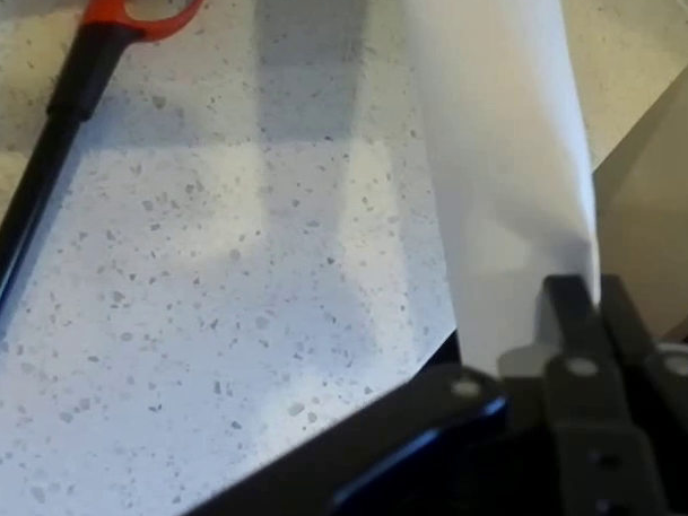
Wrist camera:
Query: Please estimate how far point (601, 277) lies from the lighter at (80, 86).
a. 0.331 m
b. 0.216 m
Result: b
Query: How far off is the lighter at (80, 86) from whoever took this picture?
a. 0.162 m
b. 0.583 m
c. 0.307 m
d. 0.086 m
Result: c
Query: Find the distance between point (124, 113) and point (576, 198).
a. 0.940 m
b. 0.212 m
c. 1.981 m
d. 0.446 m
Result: b
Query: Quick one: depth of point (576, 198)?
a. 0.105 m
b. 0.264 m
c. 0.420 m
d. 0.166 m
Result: d
